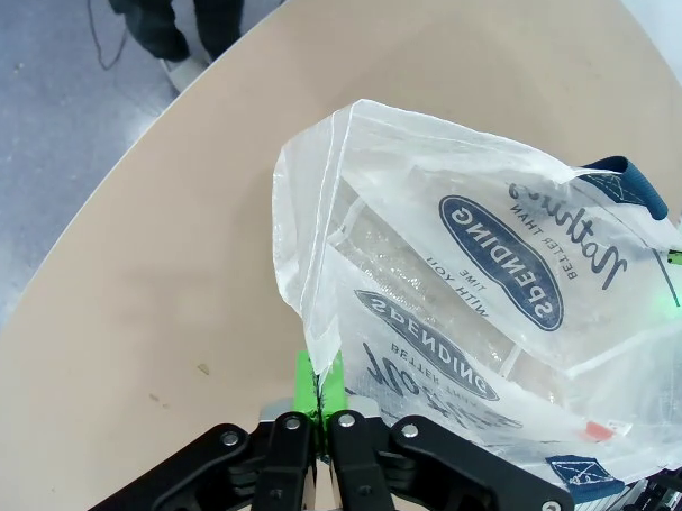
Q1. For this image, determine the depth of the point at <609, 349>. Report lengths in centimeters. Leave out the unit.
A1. 29.9

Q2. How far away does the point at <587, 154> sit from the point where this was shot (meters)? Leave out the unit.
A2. 0.440

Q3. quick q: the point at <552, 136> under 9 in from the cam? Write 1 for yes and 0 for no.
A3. 0

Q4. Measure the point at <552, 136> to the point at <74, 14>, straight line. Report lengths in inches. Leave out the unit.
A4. 64.0

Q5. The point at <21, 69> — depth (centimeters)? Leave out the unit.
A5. 107.4

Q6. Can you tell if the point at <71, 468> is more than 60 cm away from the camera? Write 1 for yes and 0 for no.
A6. 0

